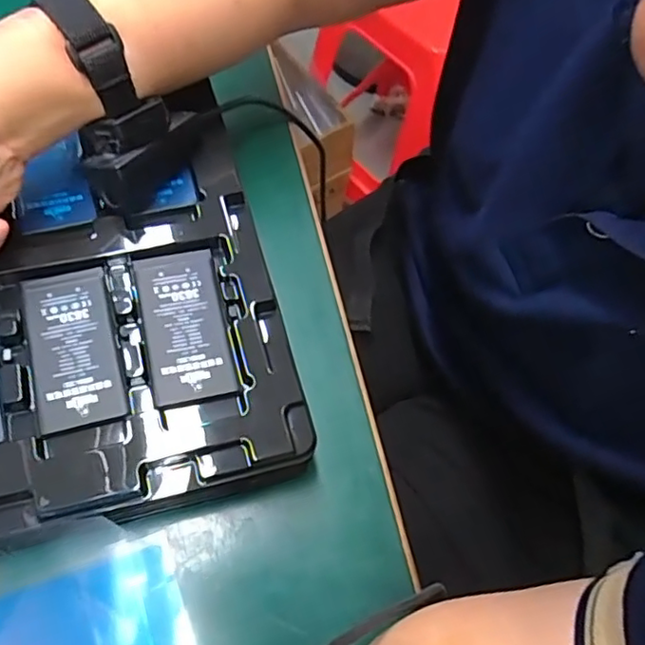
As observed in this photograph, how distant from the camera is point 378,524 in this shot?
1.075 feet

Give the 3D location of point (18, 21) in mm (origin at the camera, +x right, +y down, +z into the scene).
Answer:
(-146, -145, 284)

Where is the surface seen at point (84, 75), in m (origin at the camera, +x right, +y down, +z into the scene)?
(-0.119, -0.123, 0.296)

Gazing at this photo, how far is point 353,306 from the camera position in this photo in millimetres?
498

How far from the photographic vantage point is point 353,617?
0.302 meters

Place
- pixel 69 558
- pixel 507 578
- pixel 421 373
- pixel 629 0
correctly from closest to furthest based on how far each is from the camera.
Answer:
pixel 629 0
pixel 69 558
pixel 507 578
pixel 421 373

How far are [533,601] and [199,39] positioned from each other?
0.320 metres

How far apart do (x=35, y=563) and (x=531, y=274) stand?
0.284m

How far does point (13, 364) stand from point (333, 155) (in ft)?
2.666

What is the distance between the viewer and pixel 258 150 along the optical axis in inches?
17.53

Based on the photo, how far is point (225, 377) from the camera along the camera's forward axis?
0.307m

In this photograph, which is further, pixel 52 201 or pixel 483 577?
pixel 483 577

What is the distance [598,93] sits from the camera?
0.237 metres

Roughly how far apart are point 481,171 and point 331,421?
0.530 ft

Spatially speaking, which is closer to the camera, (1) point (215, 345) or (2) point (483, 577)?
(1) point (215, 345)

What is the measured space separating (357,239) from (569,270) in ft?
0.882

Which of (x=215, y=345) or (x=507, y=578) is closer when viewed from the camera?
(x=215, y=345)

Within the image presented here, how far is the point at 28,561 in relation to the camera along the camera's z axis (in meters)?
0.292

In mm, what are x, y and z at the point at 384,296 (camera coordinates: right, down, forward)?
(54, -22, 538)

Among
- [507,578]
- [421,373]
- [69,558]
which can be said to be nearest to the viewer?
[69,558]

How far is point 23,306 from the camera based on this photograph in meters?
0.309

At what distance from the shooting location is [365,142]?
1458mm

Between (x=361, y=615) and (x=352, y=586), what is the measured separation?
0.048ft
